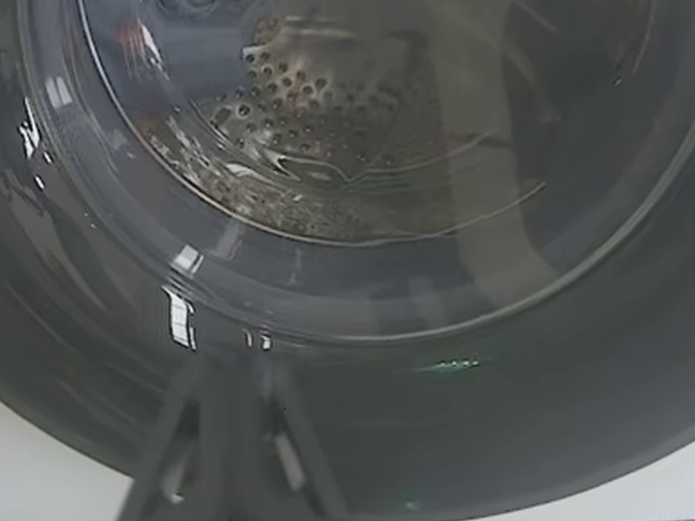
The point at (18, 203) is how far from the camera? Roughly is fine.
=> About 15in.
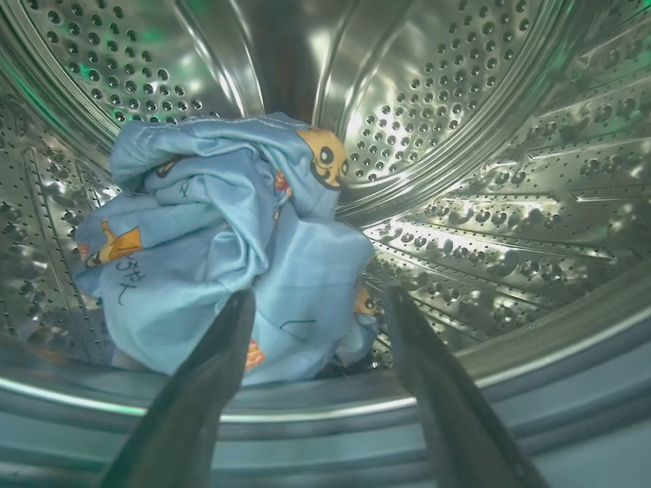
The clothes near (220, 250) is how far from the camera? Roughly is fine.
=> About 6in.
